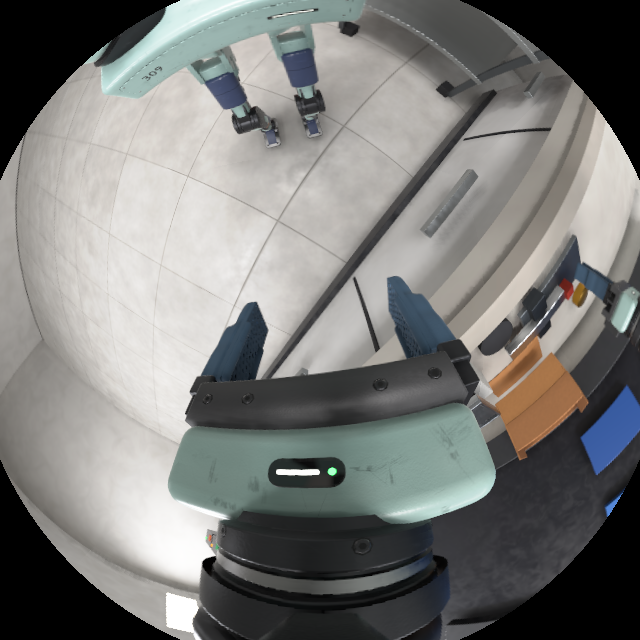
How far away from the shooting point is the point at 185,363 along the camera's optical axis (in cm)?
159.1

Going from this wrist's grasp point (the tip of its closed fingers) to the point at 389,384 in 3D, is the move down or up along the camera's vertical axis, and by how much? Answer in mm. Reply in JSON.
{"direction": "down", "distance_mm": 30}

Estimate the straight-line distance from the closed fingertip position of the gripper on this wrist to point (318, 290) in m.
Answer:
1.060

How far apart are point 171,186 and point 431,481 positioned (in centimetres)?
140.4

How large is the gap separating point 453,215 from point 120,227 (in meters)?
1.861

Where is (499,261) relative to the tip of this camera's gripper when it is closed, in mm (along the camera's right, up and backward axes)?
(283, 82, -87)

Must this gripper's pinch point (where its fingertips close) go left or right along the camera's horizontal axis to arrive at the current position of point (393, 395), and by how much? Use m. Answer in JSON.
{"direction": "right", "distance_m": 0.018}

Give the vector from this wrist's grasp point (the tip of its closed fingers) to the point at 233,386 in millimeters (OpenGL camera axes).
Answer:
(-34, -35, 83)

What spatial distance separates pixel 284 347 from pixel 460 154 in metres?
1.470

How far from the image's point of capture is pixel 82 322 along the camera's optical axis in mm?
1357

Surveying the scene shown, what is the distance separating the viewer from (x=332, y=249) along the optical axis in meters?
1.064

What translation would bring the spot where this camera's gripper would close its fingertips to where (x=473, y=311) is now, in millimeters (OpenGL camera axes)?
(223, 2, -99)

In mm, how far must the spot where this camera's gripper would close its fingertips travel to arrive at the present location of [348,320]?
663

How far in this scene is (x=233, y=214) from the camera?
3.093 feet

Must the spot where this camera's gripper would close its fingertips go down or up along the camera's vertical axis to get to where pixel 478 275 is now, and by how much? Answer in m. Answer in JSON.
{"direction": "up", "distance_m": 0.063}

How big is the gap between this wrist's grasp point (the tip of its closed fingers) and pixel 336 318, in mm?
773

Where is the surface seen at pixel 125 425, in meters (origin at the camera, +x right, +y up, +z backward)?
(-3.807, -2.065, -2.474)

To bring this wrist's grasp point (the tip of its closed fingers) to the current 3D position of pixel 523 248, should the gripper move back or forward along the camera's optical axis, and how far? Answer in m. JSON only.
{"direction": "forward", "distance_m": 0.038}

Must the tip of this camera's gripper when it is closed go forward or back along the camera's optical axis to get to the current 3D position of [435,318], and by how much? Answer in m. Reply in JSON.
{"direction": "back", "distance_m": 0.061}

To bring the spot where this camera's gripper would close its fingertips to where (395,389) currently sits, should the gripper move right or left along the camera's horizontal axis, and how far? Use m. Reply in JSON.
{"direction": "right", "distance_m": 0.019}
